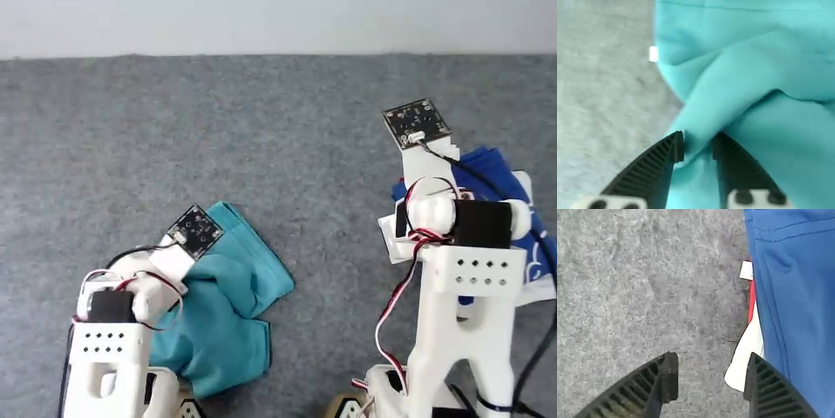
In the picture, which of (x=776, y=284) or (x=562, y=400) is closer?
(x=776, y=284)

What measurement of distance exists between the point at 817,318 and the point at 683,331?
0.378 feet

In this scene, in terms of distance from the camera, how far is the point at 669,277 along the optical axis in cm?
26.0

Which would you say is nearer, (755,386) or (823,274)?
(755,386)

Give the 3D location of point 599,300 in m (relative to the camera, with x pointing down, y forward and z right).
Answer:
(-0.011, 0.257, -0.078)

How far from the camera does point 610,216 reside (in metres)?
0.250

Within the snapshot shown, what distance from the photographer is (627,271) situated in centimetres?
25.6

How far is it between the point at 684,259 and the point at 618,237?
0.183 ft

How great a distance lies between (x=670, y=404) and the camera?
10.80 inches

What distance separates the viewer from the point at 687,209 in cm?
25.5

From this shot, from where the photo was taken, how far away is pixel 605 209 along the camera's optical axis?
249 millimetres

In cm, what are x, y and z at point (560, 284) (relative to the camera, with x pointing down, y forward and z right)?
(-2.3, 25.3, -10.8)

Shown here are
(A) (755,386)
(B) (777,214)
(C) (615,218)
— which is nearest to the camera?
(A) (755,386)

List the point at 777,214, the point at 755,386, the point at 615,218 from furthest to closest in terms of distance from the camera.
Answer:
the point at 615,218, the point at 777,214, the point at 755,386

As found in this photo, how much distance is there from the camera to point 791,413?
0.095 meters

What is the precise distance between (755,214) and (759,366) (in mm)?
95

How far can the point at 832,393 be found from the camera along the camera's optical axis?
8.01 inches

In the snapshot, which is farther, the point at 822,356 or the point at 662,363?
the point at 822,356

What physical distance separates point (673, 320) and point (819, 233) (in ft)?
0.440

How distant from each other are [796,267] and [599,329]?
16.4cm

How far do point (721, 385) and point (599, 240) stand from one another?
15.8 cm

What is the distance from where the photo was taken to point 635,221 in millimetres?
252

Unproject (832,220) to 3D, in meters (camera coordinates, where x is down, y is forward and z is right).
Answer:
(-0.052, 0.176, 0.076)
